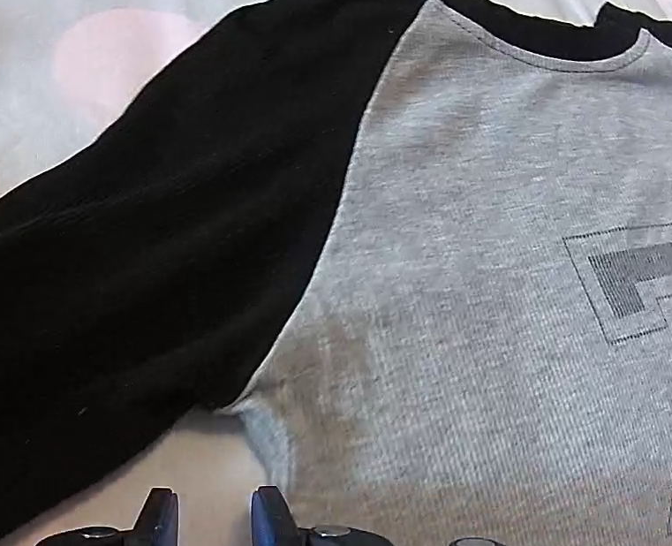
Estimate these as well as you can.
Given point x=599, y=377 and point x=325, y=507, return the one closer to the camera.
point x=325, y=507
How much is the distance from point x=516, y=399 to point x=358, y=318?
6.0 centimetres
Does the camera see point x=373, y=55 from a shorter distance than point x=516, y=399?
no
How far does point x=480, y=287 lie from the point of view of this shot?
22.7 centimetres
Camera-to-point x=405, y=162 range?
24.1 centimetres
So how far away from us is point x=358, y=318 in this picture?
20.5 centimetres
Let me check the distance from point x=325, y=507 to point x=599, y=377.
11.5 centimetres
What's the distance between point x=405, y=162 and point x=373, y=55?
4.9 centimetres
